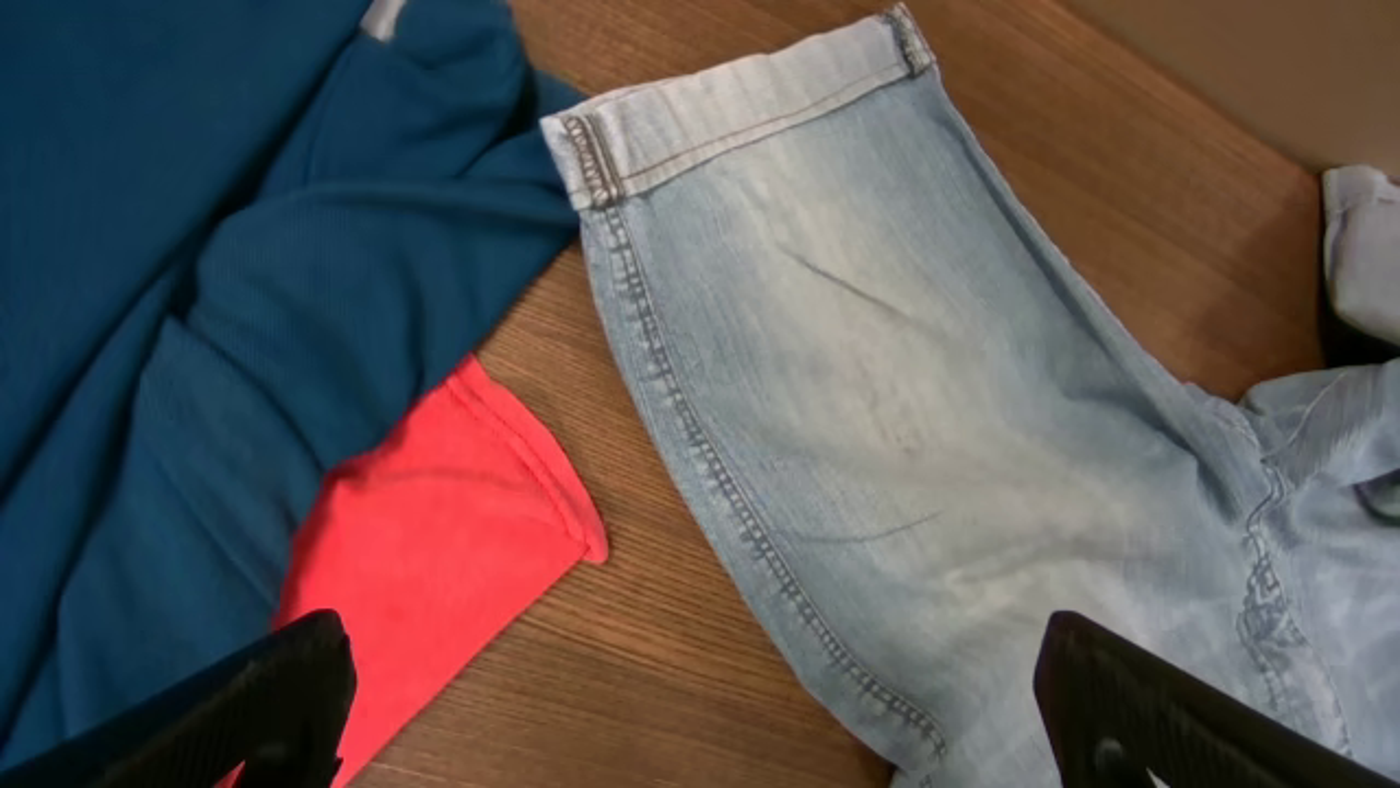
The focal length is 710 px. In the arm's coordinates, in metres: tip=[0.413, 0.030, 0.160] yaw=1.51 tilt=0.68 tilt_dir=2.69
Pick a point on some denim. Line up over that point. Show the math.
Denim: at (950, 467)
Going straight down, the gripper lands at: (559, 564)
Offset right in the picture ≈ 0.171 m
Offset up in the picture ≈ 0.039 m
Picture right, in the arm's axes = (cos(yaw), sin(yaw)) = (cos(1.51), sin(1.51)) = (0.061, 0.998)
Picture up, in the arm's axes = (-sin(yaw), cos(yaw)) = (-0.998, 0.061)
Move = offset right · picture right + offset up · picture up = 0.171 · (0.061, 0.998) + 0.039 · (-0.998, 0.061) = (-0.028, 0.173) m
Goal = tip + move = (0.413, 0.030) + (-0.028, 0.173) = (0.385, 0.203) m
Length of the move = √((-0.028)² + 0.173²) = 0.175 m
Already lined up (within 0.02 m)? 0.175 ≥ 0.02, so no
